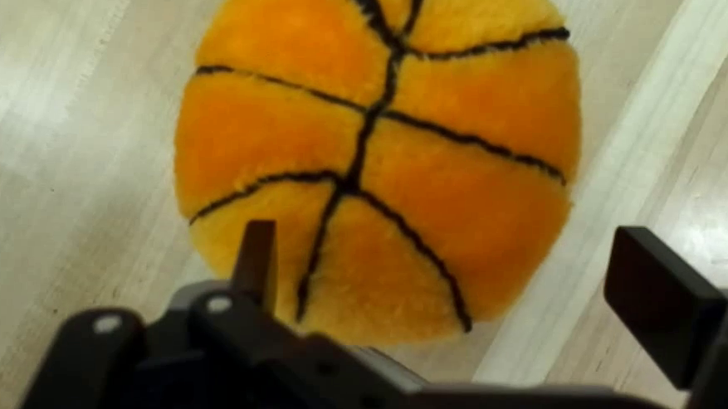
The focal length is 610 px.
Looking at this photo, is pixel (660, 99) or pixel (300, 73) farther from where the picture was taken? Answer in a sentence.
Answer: Pixel (660, 99) is farther.
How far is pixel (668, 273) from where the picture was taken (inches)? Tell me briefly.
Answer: Maybe 5.4 inches.
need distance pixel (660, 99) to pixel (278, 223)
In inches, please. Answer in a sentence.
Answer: That's roughly 7.1 inches.
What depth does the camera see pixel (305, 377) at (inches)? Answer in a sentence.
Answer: It's 3.4 inches away.
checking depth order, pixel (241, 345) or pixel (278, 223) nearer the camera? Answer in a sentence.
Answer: That would be pixel (241, 345).
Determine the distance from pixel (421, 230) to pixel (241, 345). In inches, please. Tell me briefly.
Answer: Approximately 3.0 inches.
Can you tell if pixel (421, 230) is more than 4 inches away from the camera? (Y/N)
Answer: Y
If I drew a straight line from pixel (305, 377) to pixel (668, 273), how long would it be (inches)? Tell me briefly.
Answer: Just about 3.6 inches.
